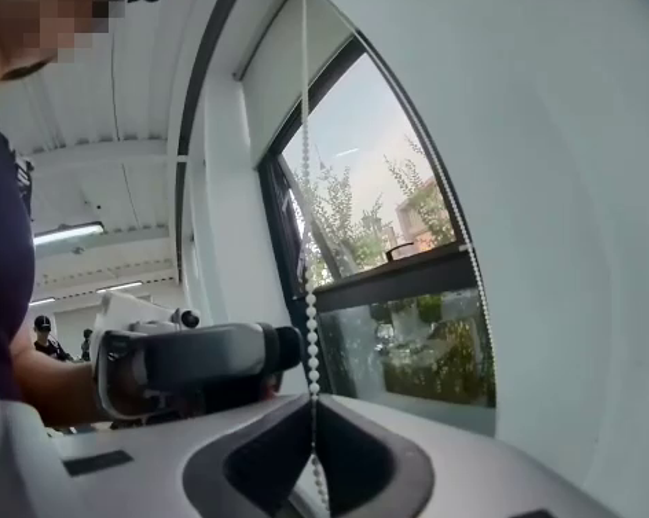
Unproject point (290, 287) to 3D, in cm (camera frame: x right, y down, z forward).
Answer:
(-14.5, 12.3, 87.5)

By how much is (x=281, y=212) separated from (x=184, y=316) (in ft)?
2.73

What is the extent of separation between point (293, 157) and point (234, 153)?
0.29 meters

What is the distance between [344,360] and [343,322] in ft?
0.64

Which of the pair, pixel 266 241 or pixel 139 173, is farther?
pixel 139 173

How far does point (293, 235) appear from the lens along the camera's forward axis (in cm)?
96.4

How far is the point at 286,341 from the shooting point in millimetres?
108

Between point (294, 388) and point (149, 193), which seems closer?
point (294, 388)

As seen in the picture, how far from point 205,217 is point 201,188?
0.30 m

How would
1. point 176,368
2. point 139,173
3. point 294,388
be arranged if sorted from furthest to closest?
1. point 139,173
2. point 294,388
3. point 176,368

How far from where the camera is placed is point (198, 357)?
79 mm

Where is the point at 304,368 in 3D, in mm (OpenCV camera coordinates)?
(-85, 472, 807)

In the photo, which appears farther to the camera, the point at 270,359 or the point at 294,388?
the point at 294,388

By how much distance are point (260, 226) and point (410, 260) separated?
26.17 inches

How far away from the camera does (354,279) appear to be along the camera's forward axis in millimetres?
623

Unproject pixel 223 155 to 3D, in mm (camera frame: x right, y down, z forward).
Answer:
(-469, -502, 897)

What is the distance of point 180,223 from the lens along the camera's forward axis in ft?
9.30

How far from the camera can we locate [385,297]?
1.789 feet

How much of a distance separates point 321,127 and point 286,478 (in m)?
1.02

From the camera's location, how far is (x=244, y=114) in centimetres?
103.9

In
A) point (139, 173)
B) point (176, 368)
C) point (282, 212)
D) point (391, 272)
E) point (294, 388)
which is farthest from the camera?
point (139, 173)

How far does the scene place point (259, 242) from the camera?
877 mm

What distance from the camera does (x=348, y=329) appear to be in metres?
1.00
